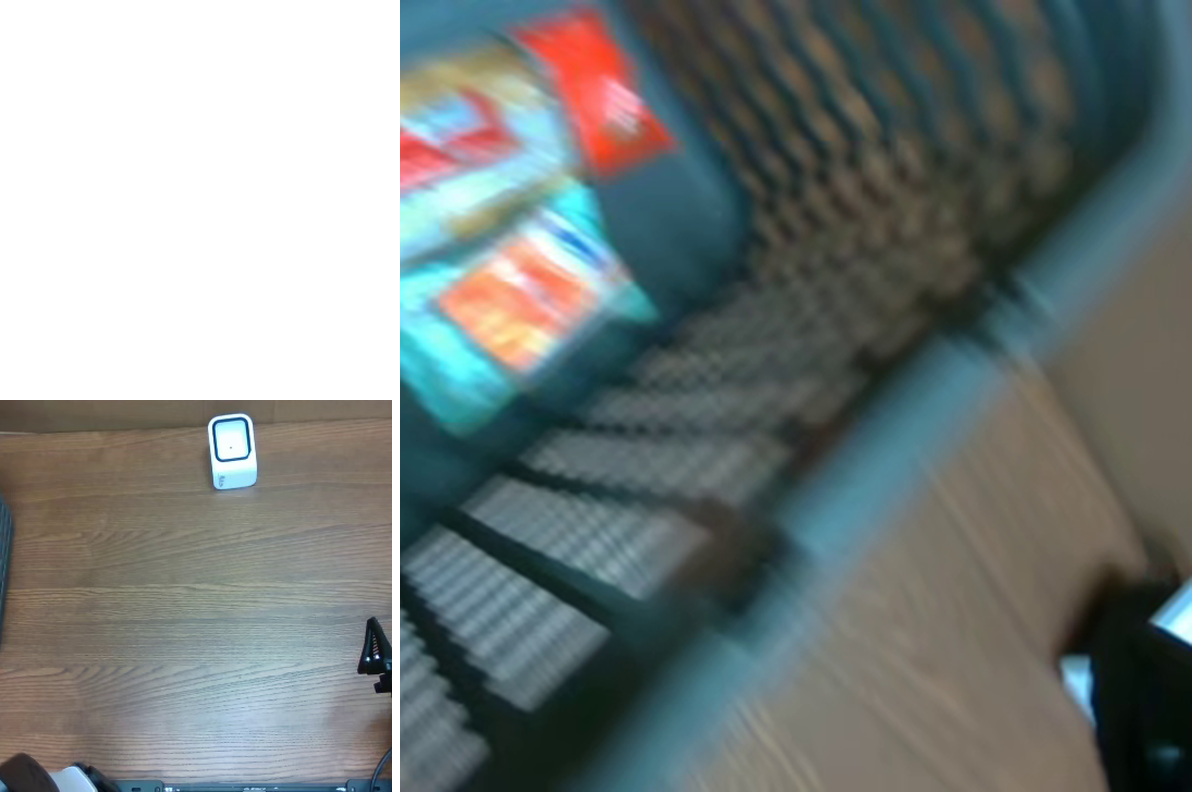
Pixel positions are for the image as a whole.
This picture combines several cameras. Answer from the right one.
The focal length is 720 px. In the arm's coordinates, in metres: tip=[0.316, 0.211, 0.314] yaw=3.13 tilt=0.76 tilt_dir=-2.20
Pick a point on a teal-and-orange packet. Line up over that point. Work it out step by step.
Teal-and-orange packet: at (513, 311)
Where the gripper would land: (450, 543)
Error right in the image ≈ 0.030 m
Error up in the image ≈ 0.113 m
Image right, in the arm's axes = (cos(yaw), sin(yaw)) = (cos(3.13), sin(3.13)) = (-1.000, 0.012)
Image up, in the arm's axes = (-sin(yaw), cos(yaw)) = (-0.012, -1.000)
Move = error right × image right + error up × image up = 0.030 × (-1.000, 0.012) + 0.113 × (-0.012, -1.000) = (-0.031, -0.113) m
Target = tip + move = (0.316, 0.211) + (-0.031, -0.113) = (0.285, 0.098) m
Distance to move = √((-0.031)² + (-0.113)²) = 0.117 m
Lined up to begin with (within 0.02 m)? 0.117 ≥ 0.02, so no
